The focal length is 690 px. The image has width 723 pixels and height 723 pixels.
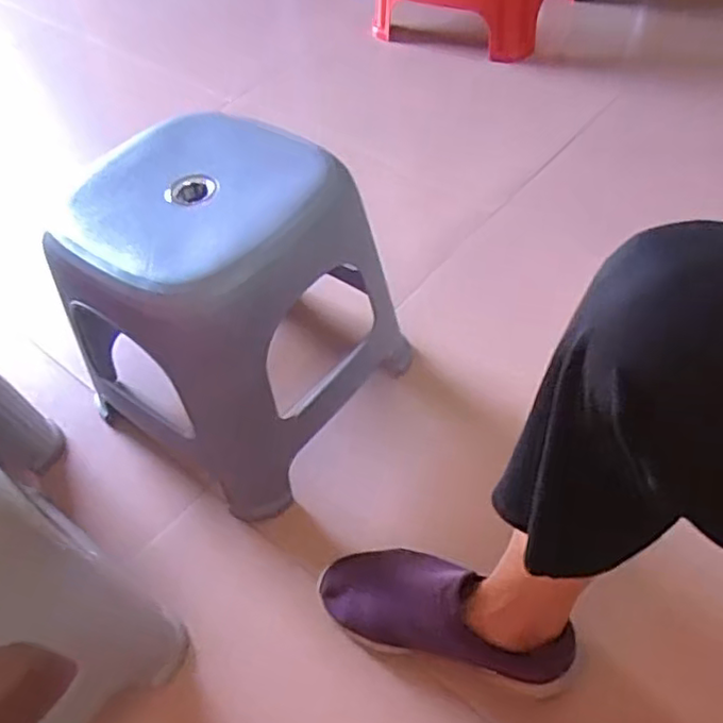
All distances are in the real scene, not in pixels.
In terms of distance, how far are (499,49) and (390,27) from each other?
9.05 inches

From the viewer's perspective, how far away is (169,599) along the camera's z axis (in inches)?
26.84

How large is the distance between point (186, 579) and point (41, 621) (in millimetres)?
179

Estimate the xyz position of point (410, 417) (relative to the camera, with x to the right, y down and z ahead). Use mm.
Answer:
(61, 69, 857)

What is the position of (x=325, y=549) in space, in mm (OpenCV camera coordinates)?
(-38, 199, 735)

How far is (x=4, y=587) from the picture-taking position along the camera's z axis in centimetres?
48.5

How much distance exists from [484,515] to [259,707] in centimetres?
34.7

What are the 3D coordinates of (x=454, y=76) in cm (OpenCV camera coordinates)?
(19.4, -59.5, 144.4)

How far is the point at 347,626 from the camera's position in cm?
65.8

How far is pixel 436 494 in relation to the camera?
2.816 feet

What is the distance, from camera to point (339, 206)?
659 mm

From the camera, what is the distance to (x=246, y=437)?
2.295ft

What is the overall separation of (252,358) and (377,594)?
0.250 m

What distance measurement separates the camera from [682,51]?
1.374m

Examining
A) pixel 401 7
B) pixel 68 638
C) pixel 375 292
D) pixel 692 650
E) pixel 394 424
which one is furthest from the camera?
pixel 401 7

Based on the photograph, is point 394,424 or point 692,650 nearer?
point 692,650

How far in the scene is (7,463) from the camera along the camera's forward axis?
2.536 feet

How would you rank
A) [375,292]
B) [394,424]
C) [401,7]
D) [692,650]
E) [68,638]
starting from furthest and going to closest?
1. [401,7]
2. [394,424]
3. [375,292]
4. [692,650]
5. [68,638]

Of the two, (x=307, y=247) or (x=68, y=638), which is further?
(x=307, y=247)

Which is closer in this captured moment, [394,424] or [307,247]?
[307,247]

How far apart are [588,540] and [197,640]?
1.307 ft

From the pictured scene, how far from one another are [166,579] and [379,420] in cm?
31.2

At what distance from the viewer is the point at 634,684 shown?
622 millimetres
